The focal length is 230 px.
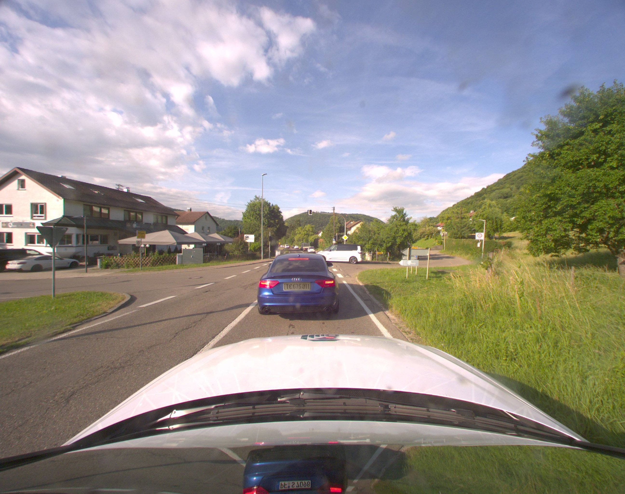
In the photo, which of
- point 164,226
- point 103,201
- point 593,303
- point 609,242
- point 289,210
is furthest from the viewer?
point 289,210

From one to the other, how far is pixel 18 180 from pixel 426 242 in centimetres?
7399

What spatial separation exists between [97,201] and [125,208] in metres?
3.34

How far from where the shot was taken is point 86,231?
2664 centimetres

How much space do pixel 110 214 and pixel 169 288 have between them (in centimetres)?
2775

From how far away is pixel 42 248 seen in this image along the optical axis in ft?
81.4

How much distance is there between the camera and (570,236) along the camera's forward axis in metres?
10.6

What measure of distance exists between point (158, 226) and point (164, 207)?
5.72 meters

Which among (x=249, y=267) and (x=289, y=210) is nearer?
(x=249, y=267)

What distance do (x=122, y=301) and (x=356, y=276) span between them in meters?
9.06

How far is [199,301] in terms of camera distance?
694 cm

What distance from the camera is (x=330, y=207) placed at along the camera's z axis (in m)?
51.3

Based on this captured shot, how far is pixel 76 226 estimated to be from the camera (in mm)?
24274

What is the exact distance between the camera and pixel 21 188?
25.3 metres

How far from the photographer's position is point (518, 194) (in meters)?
12.6

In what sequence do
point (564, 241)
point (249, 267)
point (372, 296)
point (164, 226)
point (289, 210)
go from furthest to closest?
point (289, 210) > point (164, 226) > point (249, 267) > point (564, 241) > point (372, 296)

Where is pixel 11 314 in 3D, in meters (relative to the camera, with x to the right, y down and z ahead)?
(-8.66, 1.92, 6.63)

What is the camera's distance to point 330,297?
467 centimetres

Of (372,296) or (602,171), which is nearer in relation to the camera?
(372,296)

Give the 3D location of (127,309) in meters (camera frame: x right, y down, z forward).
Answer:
(-5.12, 1.71, 6.33)

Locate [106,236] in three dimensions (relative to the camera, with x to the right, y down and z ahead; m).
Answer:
(-27.66, -1.17, 30.71)

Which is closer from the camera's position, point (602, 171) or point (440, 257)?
point (602, 171)

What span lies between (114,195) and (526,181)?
4378 cm
